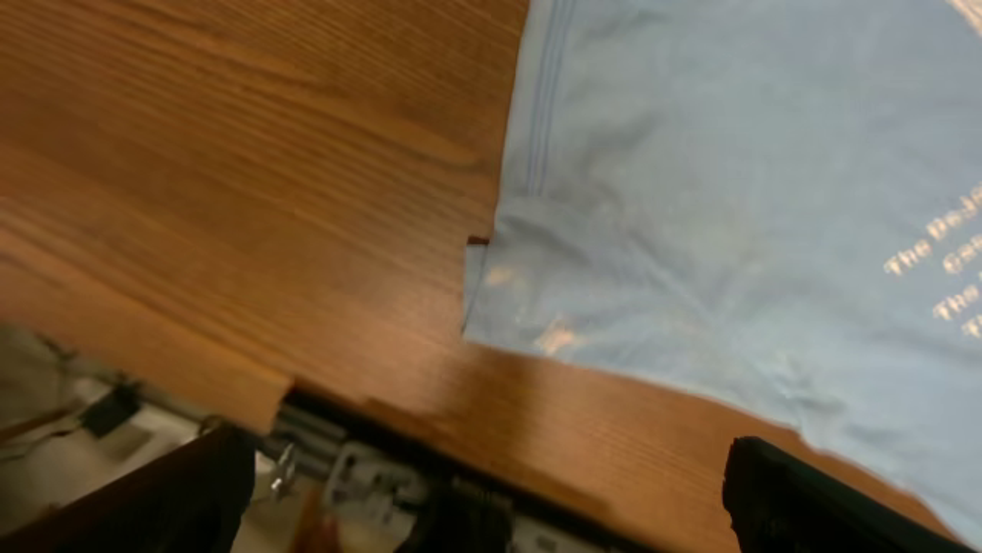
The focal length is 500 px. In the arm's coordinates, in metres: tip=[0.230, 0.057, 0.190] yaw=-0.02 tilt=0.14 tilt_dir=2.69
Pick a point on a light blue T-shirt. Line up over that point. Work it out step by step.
Light blue T-shirt: pixel (731, 258)
Going straight down, the gripper lands at: (538, 202)
Error right in the image ≈ 0.108 m
Error up in the image ≈ -0.027 m
Image right, in the arm's axes = (cos(yaw), sin(yaw)) = (cos(-0.02), sin(-0.02)) = (1.000, -0.020)
Image up, in the arm's axes = (-sin(yaw), cos(yaw)) = (0.020, 1.000)
Move = error right * image right + error up * image up = 0.108 * (1.000, -0.020) + (-0.027) * (0.020, 1.000) = (0.107, -0.029) m
Goal = tip + move = (0.230, 0.057) + (0.107, -0.029) = (0.337, 0.028) m
Distance to move = sqrt(0.107^2 + (-0.029)^2) = 0.111 m
Lined up before moving (within 0.02 m)? 0.111 >= 0.02, so no
